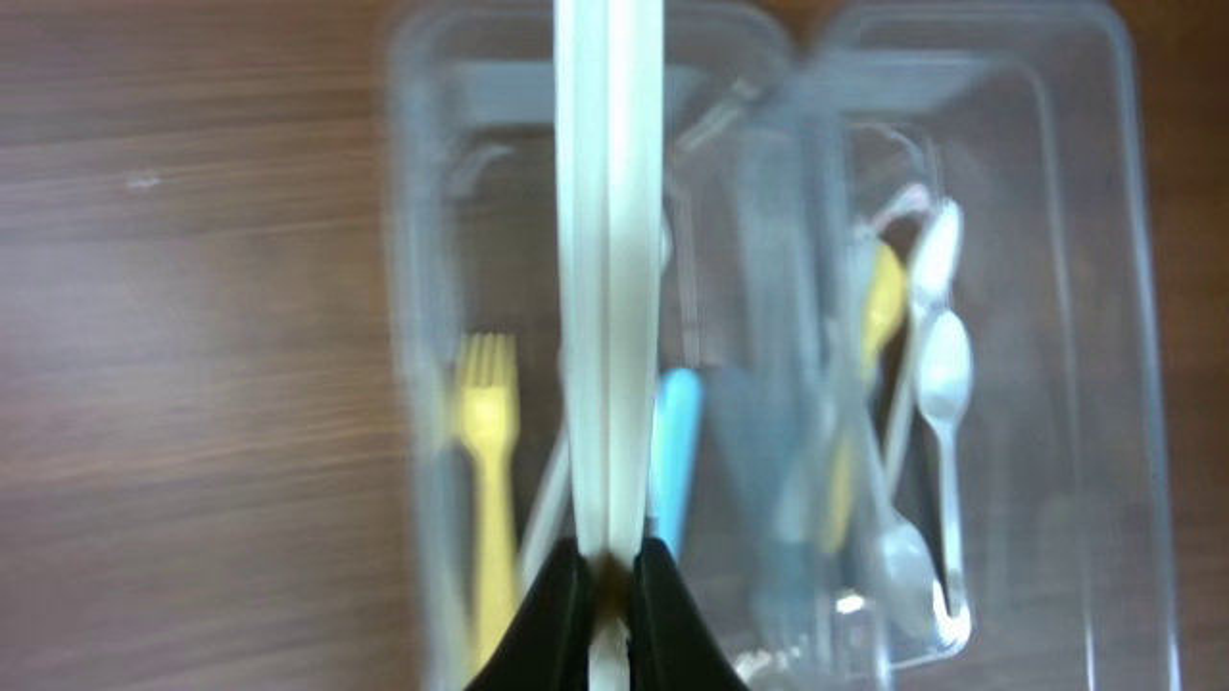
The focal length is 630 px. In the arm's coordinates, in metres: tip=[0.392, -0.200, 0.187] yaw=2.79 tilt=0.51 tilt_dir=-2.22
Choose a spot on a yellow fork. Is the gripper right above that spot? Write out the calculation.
Yellow fork: pixel (488, 415)
Going straight down, the gripper lands at: (542, 431)
Offset right in the picture ≈ -0.025 m
Offset up in the picture ≈ 0.007 m
Picture right, in the arm's axes = (cos(yaw), sin(yaw)) = (cos(2.79), sin(2.79)) = (-0.939, 0.344)
Picture up, in the arm's axes = (-sin(yaw), cos(yaw)) = (-0.344, -0.939)
Move = offset right × picture right + offset up × picture up = -0.025 × (-0.939, 0.344) + 0.007 × (-0.344, -0.939) = (0.021, -0.015) m
Goal = tip + move = (0.392, -0.200) + (0.021, -0.015) = (0.413, -0.215) m
Length of the move = √(0.021² + (-0.015)²) = 0.026 m
Lined up (within 0.02 m)? 0.026 ≥ 0.02, so no
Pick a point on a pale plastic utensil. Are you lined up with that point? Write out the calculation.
Pale plastic utensil: pixel (936, 252)
Going straight down, the gripper lands at: (542, 431)
Offset right in the picture ≈ 0.207 m
Offset up in the picture ≈ 0.093 m
Picture right, in the arm's axes = (cos(yaw), sin(yaw)) = (cos(2.79), sin(2.79)) = (-0.939, 0.344)
Picture up, in the arm's axes = (-sin(yaw), cos(yaw)) = (-0.344, -0.939)
Move = offset right × picture right + offset up × picture up = 0.207 × (-0.939, 0.344) + 0.093 × (-0.344, -0.939) = (-0.226, -0.016) m
Goal = tip + move = (0.392, -0.200) + (-0.226, -0.016) = (0.166, -0.216) m
Length of the move = √((-0.226)² + (-0.016)²) = 0.227 m
Lined up (within 0.02 m)? 0.227 ≥ 0.02, so no
